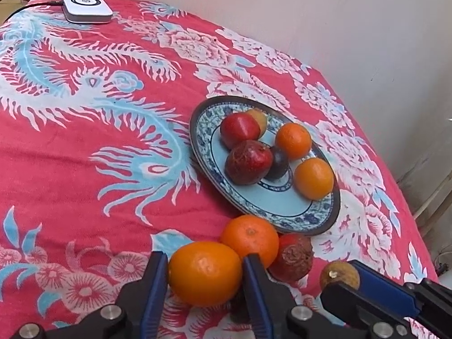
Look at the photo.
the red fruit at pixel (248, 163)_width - 3.4 centimetres
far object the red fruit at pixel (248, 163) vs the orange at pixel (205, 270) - the red fruit
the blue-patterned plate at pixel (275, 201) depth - 20.8 centimetres
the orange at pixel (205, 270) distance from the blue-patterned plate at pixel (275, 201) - 11.1 centimetres
